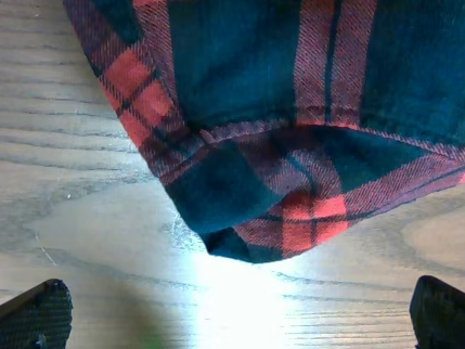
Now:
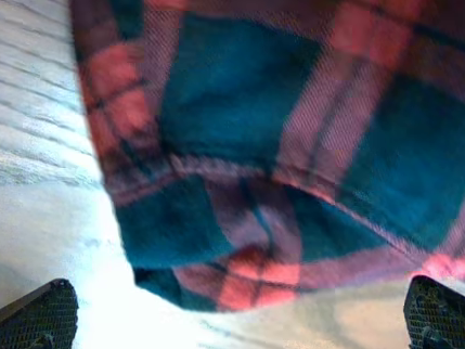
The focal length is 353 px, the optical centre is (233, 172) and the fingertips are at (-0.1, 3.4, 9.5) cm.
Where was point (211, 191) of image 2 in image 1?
[245, 152]
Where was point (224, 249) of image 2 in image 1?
[272, 200]
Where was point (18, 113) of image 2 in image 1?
[71, 135]
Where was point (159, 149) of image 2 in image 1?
[187, 128]
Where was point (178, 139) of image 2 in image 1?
[202, 116]
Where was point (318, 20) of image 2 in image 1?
out of view
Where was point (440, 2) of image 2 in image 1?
out of view
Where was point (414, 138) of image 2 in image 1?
[420, 42]
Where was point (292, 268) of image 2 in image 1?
[337, 199]
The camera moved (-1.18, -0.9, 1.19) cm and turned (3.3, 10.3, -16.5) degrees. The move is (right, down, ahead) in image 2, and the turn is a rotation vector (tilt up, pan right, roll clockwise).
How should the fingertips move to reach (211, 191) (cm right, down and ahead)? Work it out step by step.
In image 1: (245, 152)
Lens distortion: small
With the camera's turn undone = (245, 152) rotated by (-3.3, -10.3, 16.5) degrees = (184, 167)
Shift in x = 184 - 211 = -27 px
Pixels from centre = 184 - 233 = -49 px
Depth = (focal length × move right - pixels from centre × move ahead) / shift = (353 × (-1.18) - (-49) × 1.19) / (-27) = (-416.54 - (-58.31)) / (-27) = -358.23 / (-27) = 13.3 cm
Right of the camera = (x - centre x) × depth / focal length = (211 - 233) × 13.3 / 353 = -0.8 cm
Down from the camera = (y - centre y) × depth / focal length = (191 - 172) × 13.3 / 353 = 0.7 cm
From the fingertips = (right, down, depth) - fingertips = (-0.8, 0.7, 13.3) - (-0.1, 3.4, 9.5) = (-0.7, -2.7, 3.8) cm
Would the fingertips close on that exact spot? no
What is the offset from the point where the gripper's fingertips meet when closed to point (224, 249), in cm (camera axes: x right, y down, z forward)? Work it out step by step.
In image 1: (272, 200)
Lens distortion: small
With the camera's turn undone = (272, 200) rotated by (-3.3, -10.3, 16.5) degrees = (197, 221)
Shift in y = 221 - 249 = -28 px
Pixels from centre = 221 - 172 = 49 px
Depth = (focal length × move down - pixels from centre × move ahead) / shift = (353 × (-0.9) - 49 × 1.19) / (-28) = (-317.7 - 58.31) / (-28) = -376.01 / (-28) = 13.4 cm
Right of the camera = (x - centre x) × depth / focal length = (224 - 233) × 13.4 / 353 = -0.3 cm
Down from the camera = (y - centre y) × depth / focal length = (249 - 172) × 13.4 / 353 = 2.9 cm
From the fingertips = (right, down, depth) - fingertips = (-0.3, 2.9, 13.4) - (-0.1, 3.4, 9.5) = (-0.2, -0.5, 3.9) cm
Would the fingertips close on that exact spot? no
